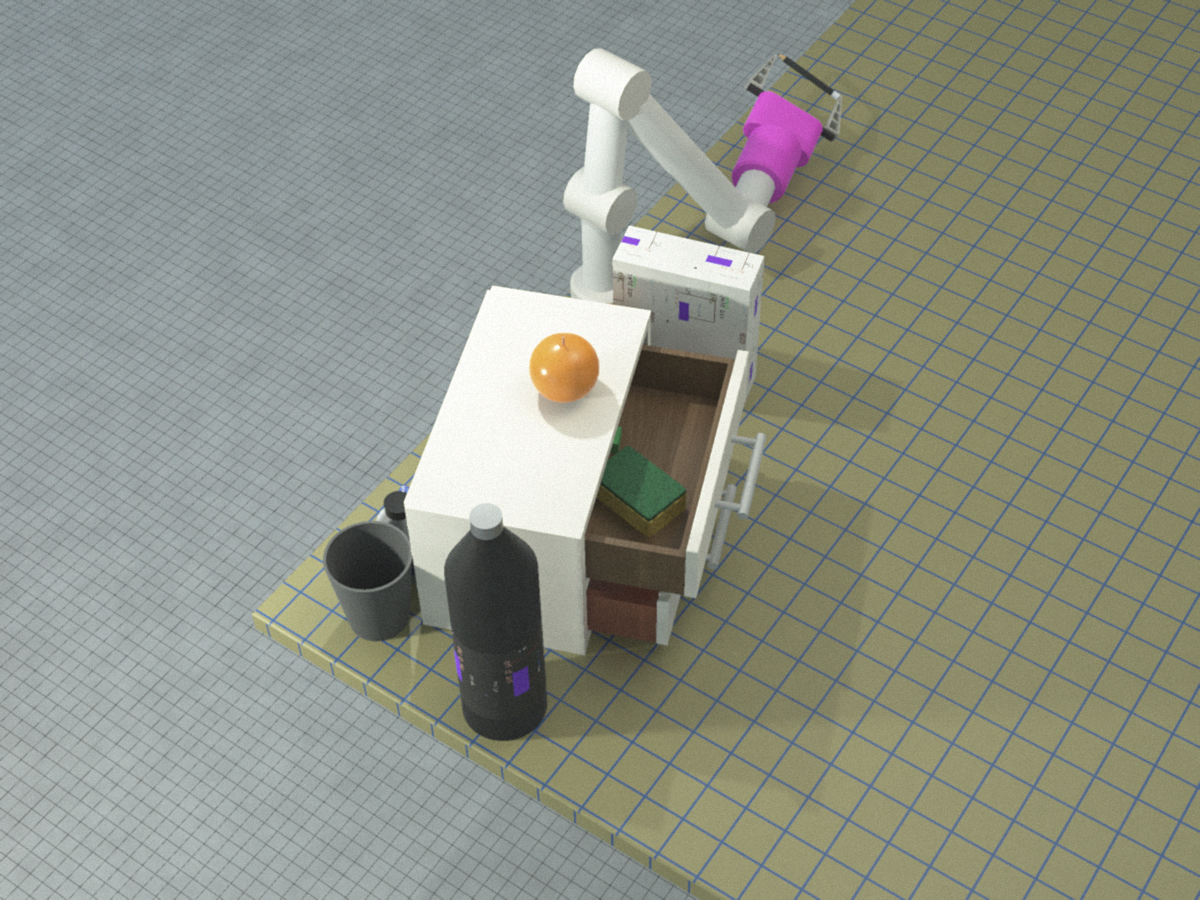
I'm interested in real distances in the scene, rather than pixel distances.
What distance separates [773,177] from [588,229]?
0.267m

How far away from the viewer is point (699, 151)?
2.091 meters

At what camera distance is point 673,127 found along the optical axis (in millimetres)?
2048

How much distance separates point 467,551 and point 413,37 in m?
2.512

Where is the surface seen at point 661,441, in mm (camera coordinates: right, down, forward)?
(66, -9, 1925)

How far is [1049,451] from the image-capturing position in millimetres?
2051

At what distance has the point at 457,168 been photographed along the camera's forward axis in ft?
11.892

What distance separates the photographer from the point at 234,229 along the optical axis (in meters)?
3.515

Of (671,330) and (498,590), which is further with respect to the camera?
(671,330)

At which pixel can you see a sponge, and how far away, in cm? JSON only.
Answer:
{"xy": [640, 492], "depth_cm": 183.5}

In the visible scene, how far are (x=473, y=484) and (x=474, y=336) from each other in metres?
0.205

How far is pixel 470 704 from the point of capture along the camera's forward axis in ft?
5.840

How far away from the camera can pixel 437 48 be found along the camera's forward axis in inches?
152.96

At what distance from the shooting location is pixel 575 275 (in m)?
2.201

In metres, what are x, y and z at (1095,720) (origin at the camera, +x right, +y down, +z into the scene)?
(0.504, 0.275, 1.816)

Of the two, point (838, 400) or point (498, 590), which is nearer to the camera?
point (498, 590)

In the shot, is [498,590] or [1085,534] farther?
[1085,534]

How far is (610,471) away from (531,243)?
5.523ft

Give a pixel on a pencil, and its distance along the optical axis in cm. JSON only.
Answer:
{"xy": [809, 76], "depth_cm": 236.1}
